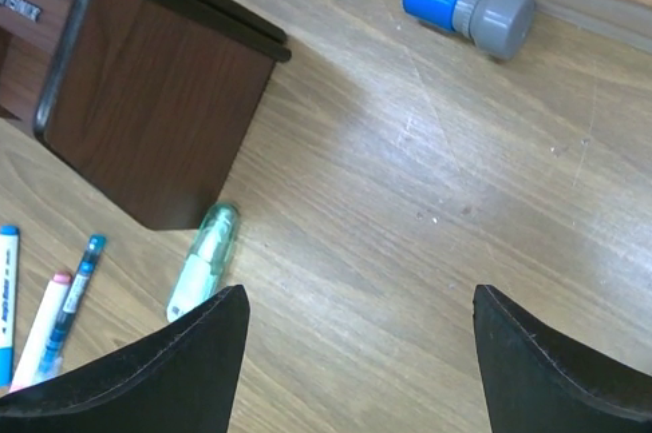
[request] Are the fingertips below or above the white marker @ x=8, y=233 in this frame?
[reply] Below.
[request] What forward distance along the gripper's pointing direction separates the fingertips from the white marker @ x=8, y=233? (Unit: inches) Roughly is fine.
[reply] Approximately 7 in.
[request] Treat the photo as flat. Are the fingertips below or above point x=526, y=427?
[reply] Above.
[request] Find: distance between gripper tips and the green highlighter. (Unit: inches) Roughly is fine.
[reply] Approximately 8 in.
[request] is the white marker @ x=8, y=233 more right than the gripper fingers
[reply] No.
